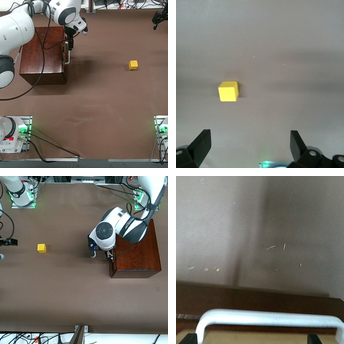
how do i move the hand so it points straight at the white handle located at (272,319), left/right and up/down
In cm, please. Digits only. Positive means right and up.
[1.9, 0.4]
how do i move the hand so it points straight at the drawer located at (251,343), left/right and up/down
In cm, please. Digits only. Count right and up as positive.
[-0.4, -2.0]
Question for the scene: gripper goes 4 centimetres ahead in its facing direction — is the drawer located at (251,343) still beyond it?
No.
